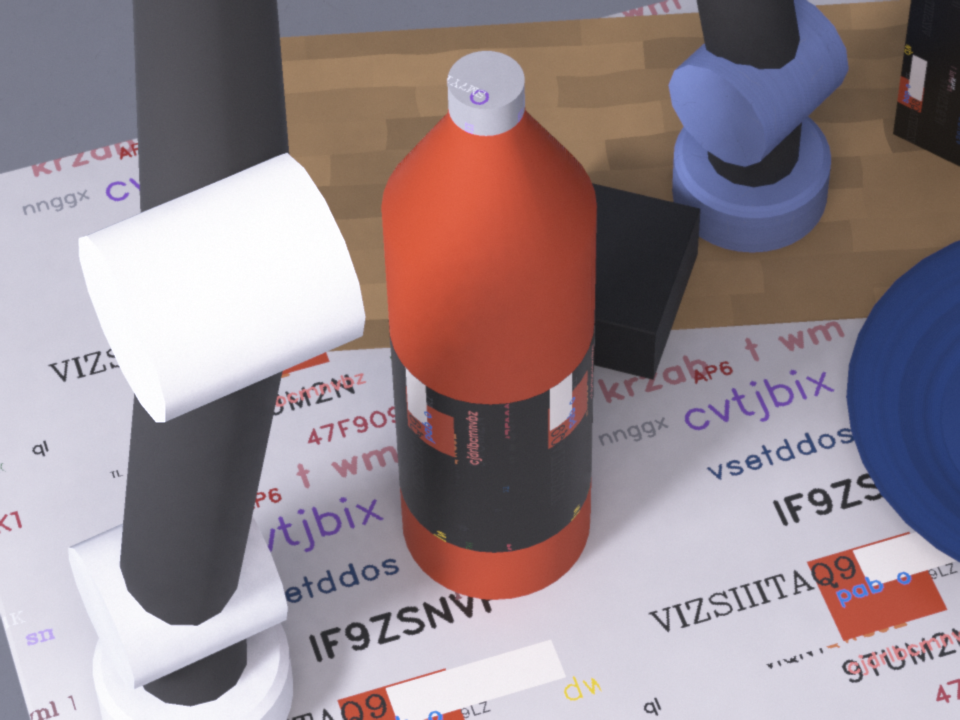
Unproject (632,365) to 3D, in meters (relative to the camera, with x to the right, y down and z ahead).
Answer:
(0.073, 0.003, 1.547)

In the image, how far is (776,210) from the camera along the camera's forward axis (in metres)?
1.57

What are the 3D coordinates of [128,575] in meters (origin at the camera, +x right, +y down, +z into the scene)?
(-0.144, 0.088, 1.320)

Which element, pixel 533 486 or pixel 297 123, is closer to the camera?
pixel 533 486

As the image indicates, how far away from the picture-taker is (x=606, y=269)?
154.4cm

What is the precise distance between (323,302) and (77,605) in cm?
48.5

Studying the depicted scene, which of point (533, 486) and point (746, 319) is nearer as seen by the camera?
point (533, 486)

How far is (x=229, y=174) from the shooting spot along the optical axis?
105.7cm

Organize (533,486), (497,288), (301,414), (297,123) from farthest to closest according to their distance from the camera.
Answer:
1. (297,123)
2. (301,414)
3. (533,486)
4. (497,288)

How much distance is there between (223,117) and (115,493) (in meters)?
0.48

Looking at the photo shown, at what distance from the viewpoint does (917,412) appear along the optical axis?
1.53m

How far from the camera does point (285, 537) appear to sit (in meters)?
1.50

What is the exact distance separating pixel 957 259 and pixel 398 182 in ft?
1.21

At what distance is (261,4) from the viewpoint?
1.12 m

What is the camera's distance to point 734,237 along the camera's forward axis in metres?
1.58

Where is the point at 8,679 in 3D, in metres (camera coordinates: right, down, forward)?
(-0.347, 0.235, 2.380)

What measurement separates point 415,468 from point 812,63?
0.28 m

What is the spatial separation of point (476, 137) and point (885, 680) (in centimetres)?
35.2

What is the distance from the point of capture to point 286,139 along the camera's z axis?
109.8cm

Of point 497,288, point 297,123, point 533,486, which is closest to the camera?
point 497,288

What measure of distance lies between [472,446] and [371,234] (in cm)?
25.0

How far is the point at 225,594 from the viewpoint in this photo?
1330 millimetres

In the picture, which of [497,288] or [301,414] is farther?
[301,414]
